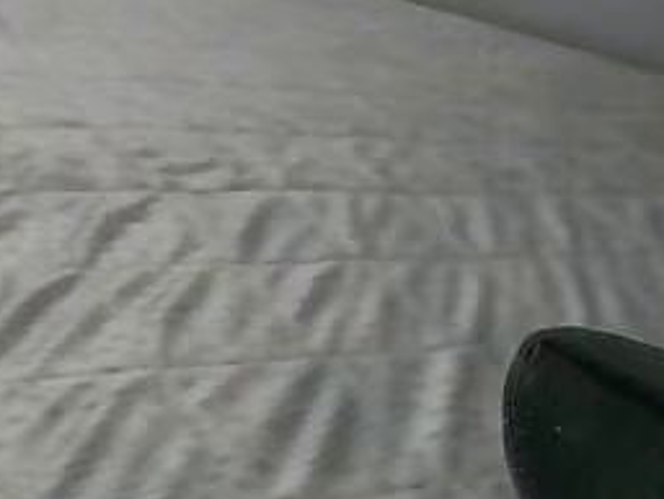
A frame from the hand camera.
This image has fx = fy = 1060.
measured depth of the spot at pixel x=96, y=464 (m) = 0.44
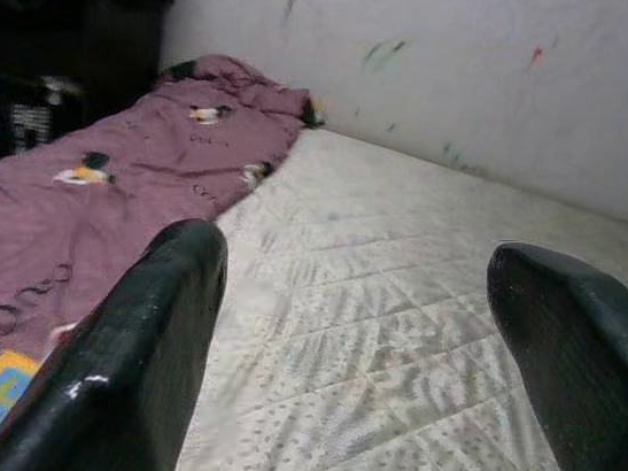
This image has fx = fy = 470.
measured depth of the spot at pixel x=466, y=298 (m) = 0.85
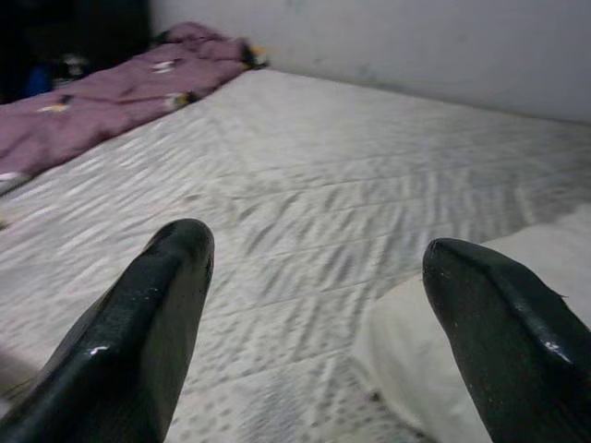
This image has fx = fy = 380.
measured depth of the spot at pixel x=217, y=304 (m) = 0.56
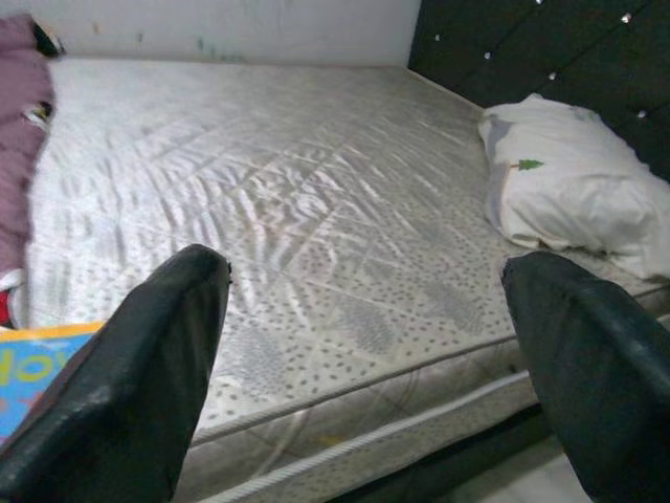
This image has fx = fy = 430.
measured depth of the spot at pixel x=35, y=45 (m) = 1.17
